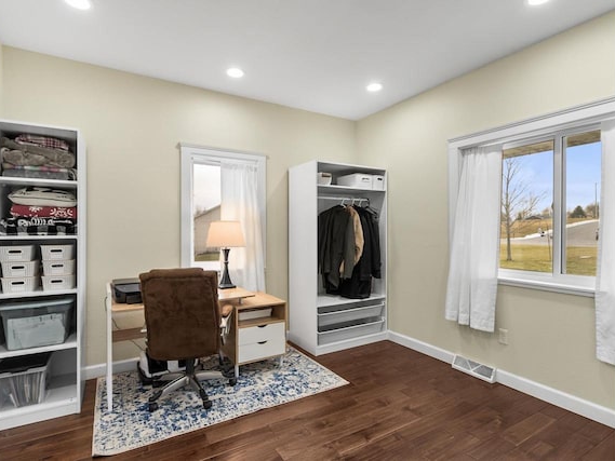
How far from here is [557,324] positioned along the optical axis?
2.76m

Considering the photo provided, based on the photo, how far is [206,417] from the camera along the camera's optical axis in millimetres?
2604

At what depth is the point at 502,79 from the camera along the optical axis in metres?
3.11

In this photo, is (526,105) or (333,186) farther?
(333,186)

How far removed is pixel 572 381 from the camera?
2.66m

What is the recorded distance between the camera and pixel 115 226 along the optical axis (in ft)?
11.0

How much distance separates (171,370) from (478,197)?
305 cm

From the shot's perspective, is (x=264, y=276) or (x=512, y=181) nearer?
(x=512, y=181)

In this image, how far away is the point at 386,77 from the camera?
139 inches

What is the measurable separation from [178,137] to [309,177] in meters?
1.35

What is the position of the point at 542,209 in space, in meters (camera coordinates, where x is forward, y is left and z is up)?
(3.05, -1.96, 0.17)

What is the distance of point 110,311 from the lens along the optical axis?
268 cm

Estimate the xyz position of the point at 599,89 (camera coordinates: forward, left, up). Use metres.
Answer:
(2.51, -2.01, 0.98)

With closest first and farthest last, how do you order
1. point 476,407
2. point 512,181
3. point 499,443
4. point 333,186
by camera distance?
1. point 499,443
2. point 476,407
3. point 512,181
4. point 333,186

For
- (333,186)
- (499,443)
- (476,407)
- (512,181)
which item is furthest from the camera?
(333,186)

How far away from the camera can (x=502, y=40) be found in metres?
2.83

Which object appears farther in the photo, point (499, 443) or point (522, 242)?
point (522, 242)

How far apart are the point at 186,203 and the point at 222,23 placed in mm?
1688

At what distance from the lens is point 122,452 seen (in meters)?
2.23

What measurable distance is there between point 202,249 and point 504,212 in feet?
9.57

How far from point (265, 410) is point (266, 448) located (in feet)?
1.45

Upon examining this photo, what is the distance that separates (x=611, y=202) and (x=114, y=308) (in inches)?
138

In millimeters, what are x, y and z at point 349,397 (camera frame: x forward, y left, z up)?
(2884, -330, -1307)
